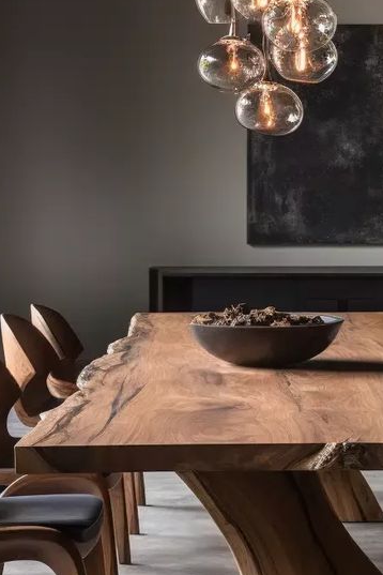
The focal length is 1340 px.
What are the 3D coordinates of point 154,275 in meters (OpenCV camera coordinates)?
(-0.23, -0.07, 8.26)

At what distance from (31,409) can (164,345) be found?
2.09 ft

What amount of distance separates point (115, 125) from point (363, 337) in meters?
4.45

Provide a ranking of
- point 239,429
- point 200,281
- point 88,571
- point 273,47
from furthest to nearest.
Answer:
point 200,281 > point 273,47 > point 88,571 > point 239,429

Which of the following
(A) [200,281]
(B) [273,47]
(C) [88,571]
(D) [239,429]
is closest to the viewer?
(D) [239,429]

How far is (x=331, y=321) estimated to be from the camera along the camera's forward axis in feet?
13.0

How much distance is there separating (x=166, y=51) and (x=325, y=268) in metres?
1.80

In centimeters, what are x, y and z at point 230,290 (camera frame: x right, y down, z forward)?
(24, 2, 821)

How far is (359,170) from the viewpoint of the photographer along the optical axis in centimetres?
874

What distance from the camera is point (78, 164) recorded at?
351 inches

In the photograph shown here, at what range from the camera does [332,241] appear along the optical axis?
8768 mm

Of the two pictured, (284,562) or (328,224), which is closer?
(284,562)

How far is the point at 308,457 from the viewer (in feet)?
8.76

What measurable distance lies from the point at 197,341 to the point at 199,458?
3.98ft

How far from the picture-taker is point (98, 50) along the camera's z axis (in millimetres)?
8891

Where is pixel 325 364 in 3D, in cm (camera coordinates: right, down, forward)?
(40, 23, 395)

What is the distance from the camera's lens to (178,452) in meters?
2.67

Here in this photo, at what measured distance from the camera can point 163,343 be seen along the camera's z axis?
4.58m

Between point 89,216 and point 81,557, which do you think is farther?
point 89,216

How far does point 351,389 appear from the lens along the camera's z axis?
3374 mm

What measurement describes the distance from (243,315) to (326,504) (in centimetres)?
82

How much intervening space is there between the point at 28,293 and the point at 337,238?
209cm

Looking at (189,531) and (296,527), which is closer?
(296,527)
